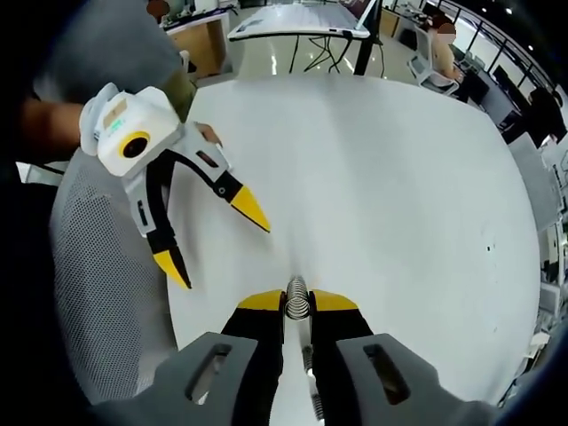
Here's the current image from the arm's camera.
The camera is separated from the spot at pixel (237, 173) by 27 centimeters.
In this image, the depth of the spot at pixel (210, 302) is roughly 20 centimeters.
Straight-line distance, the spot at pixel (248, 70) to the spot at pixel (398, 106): 189 centimeters.
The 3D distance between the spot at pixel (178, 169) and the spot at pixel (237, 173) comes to 11 centimeters.
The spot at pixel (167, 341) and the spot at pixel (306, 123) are 42 centimeters apart.
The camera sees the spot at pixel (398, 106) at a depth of 34 centimeters.
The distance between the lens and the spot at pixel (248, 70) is 158 centimeters.
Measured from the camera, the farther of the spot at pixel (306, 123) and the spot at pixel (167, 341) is the spot at pixel (306, 123).
